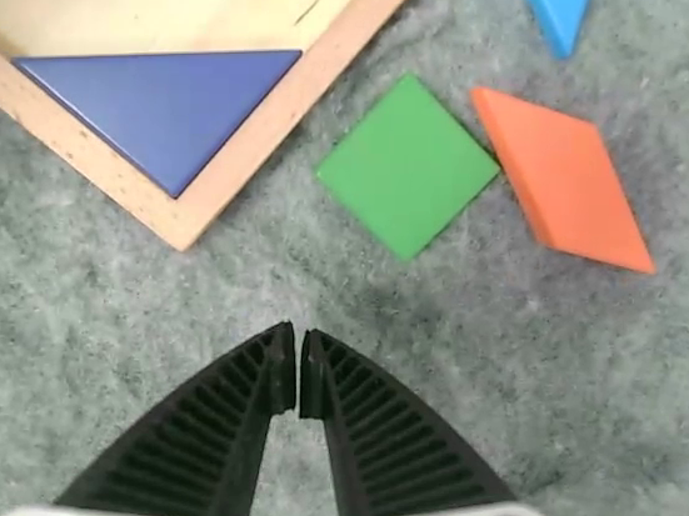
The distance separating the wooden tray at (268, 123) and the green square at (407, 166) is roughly 3.8 centimetres.
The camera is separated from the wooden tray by 14.3 centimetres.
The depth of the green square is 14.8 centimetres.
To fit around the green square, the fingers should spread 3.6 centimetres.
